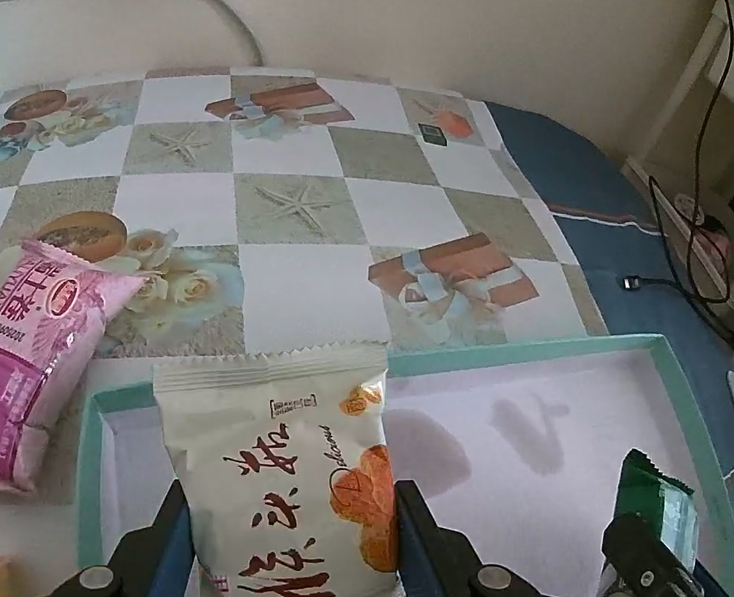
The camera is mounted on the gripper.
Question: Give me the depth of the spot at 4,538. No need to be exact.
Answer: About 11 cm.

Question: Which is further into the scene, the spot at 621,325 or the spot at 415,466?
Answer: The spot at 621,325.

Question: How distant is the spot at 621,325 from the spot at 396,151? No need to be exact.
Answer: It comes to 19 cm.

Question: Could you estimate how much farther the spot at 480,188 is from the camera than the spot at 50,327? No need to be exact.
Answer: Something like 18 cm.

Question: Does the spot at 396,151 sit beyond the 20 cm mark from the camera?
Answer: Yes

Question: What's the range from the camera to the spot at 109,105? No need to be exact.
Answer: I'd estimate 28 cm.

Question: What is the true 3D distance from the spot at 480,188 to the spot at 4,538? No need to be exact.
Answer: Best guess: 34 cm.

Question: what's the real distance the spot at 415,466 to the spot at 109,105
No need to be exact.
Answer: About 31 cm.

